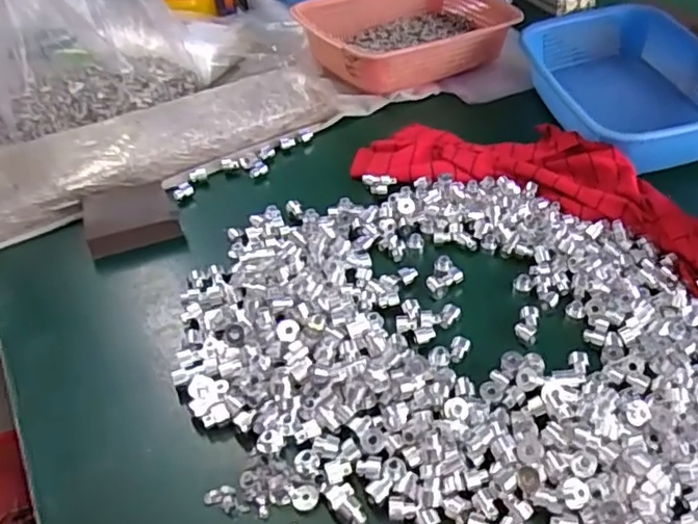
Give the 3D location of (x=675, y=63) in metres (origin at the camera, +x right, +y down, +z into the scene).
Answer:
(0.440, -0.266, 0.775)

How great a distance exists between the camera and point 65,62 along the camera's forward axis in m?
0.81

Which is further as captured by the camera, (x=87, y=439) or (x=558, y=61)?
(x=558, y=61)

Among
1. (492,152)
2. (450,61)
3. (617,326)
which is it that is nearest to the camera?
(617,326)

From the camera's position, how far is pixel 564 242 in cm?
56.9

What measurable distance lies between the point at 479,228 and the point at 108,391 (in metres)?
0.34

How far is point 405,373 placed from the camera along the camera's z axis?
18.75 inches

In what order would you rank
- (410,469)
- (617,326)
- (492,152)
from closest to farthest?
(410,469) < (617,326) < (492,152)

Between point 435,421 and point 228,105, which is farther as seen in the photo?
point 228,105

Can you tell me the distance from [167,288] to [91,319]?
0.209 ft

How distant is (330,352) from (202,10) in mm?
686

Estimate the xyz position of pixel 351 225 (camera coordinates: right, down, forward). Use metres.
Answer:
(0.004, -0.037, 0.612)

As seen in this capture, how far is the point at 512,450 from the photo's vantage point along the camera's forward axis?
1.384ft

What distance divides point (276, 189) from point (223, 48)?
255 mm

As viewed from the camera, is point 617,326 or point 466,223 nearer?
point 617,326

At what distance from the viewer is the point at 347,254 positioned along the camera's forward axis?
1.890 ft

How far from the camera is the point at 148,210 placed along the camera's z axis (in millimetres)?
617

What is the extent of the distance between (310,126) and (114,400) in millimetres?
380

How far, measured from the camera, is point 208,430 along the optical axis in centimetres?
47.8

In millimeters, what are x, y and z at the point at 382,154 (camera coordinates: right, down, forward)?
(39, -122, 700)

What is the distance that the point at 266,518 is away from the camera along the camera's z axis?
431mm

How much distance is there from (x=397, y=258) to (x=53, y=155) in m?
0.36

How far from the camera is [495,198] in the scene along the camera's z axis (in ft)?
2.03
